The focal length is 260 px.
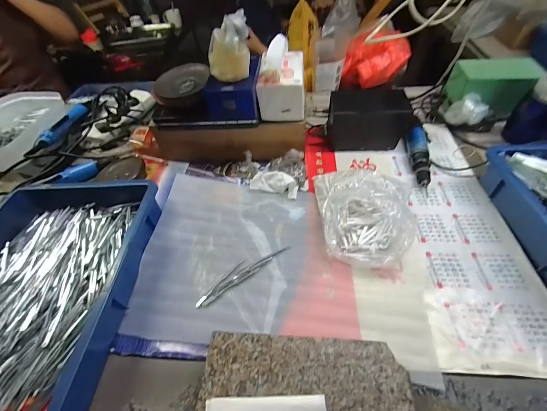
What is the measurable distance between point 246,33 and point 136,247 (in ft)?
1.296

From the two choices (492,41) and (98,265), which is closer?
(98,265)

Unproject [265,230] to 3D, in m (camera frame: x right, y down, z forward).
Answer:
(-0.015, 0.047, 0.491)

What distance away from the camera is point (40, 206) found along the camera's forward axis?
528mm

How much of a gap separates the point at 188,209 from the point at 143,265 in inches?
5.20

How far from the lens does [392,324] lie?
367 mm

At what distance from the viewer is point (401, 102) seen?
0.562m

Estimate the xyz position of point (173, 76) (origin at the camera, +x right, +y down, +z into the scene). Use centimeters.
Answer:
(-20.6, -26.5, 53.5)

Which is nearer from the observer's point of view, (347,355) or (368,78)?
(347,355)

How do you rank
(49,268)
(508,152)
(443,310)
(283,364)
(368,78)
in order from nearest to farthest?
(283,364) < (443,310) < (49,268) < (508,152) < (368,78)

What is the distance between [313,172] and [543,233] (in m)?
0.383

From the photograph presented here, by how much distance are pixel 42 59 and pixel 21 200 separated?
0.927 m

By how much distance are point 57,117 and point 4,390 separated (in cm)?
67.3

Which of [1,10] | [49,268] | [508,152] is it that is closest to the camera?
[49,268]

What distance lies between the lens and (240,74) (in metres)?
0.464

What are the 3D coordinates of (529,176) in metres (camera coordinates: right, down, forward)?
(0.432, -0.049, 0.438)

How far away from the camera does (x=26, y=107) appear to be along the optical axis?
805mm

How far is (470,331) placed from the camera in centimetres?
35.7

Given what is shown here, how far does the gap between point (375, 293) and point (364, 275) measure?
3.1cm

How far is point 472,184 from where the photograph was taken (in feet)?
1.731

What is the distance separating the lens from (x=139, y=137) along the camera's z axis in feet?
2.032

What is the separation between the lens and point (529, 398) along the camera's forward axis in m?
0.307

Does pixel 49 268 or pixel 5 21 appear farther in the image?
pixel 5 21
